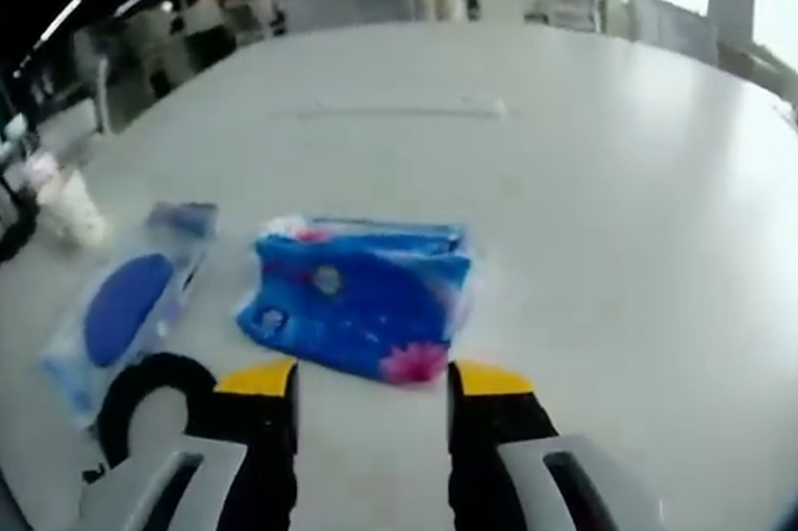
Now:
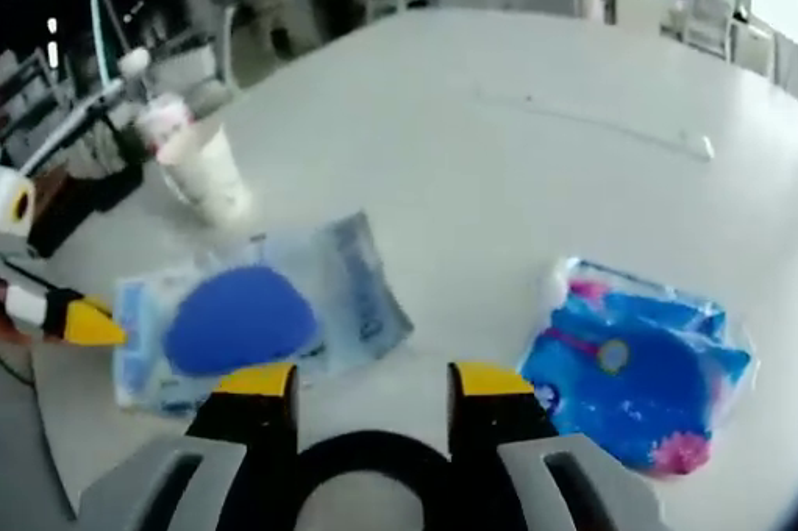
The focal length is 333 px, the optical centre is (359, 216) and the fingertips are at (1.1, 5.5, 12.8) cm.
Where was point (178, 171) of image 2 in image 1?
[52, 210]
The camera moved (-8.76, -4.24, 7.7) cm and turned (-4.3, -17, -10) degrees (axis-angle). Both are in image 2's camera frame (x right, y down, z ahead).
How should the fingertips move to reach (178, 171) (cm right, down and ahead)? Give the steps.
Match in image 1: (52, 210)
Lens distortion: too large to triangulate
Depth by eye ≈ 23.4 cm
Right of the camera ≈ -14.4 cm
Down from the camera ≈ -3.6 cm
From the fingertips = (right, down, depth) − fingertips = (-14.4, -3.6, 23.4) − (1.1, 5.5, 12.8) = (-15.5, -9.1, 10.6) cm
Would closing now pinch that exact spot? no
